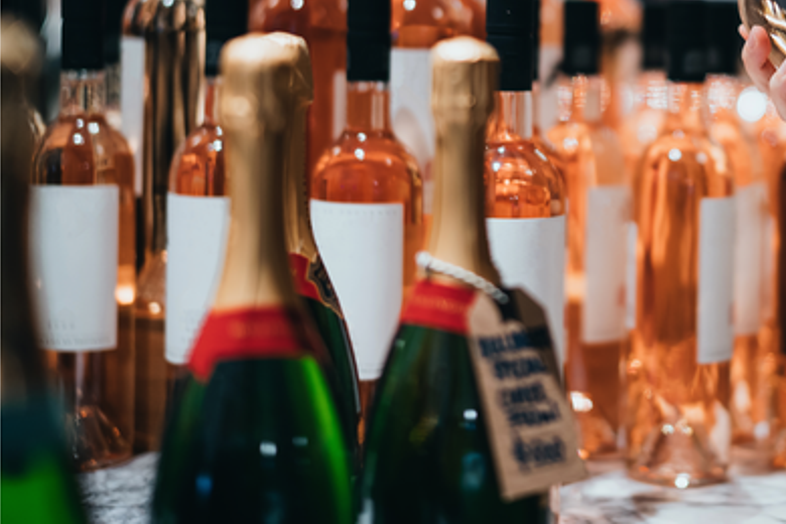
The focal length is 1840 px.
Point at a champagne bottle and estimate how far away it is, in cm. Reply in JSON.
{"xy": [254, 337], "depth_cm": 85.7}
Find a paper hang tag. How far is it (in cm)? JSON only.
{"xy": [522, 396], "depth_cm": 88.3}
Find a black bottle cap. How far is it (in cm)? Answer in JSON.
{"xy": [514, 39], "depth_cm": 104.9}
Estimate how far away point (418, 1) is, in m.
1.254
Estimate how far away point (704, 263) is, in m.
1.244
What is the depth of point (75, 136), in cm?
112.9
